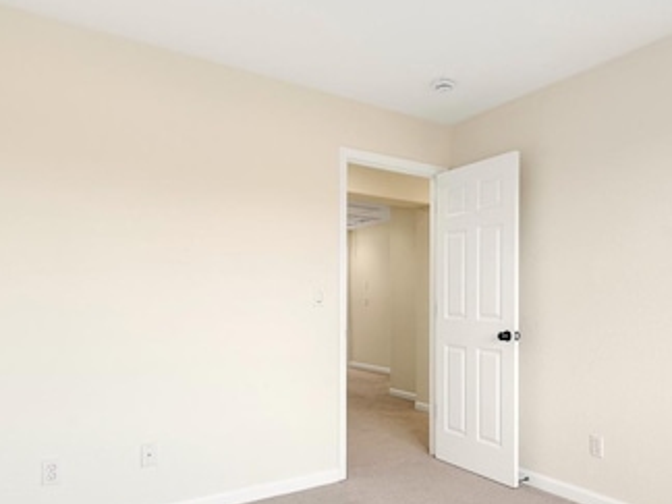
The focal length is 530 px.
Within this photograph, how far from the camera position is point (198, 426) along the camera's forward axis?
3.08 metres

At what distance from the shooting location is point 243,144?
133 inches

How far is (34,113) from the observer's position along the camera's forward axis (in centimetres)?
290

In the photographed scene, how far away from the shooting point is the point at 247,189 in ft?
11.0

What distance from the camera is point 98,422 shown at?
2862 mm

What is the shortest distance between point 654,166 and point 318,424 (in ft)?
8.24

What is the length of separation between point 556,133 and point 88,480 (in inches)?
128

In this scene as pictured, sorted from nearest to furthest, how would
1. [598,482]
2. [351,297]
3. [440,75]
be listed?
[598,482] < [440,75] < [351,297]

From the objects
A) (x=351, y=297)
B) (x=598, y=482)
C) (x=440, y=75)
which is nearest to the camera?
(x=598, y=482)

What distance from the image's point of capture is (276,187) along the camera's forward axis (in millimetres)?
3444

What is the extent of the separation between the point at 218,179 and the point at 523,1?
188cm

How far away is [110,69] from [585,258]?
9.06ft

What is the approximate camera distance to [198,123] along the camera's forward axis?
3.26m

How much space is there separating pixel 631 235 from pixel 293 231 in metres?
2.01

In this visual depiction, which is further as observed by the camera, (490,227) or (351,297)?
(351,297)

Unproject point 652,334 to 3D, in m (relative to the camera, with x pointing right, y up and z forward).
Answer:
(1.67, -0.44, 2.53)

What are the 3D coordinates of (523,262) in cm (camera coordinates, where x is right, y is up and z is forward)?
(126, -8, 338)

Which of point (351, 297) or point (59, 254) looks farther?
point (351, 297)

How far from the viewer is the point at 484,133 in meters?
3.82

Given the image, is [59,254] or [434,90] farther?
[434,90]

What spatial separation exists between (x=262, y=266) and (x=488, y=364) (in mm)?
1611

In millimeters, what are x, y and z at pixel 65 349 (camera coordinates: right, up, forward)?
(-1290, -504, 2830)

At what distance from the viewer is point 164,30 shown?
3.01 metres
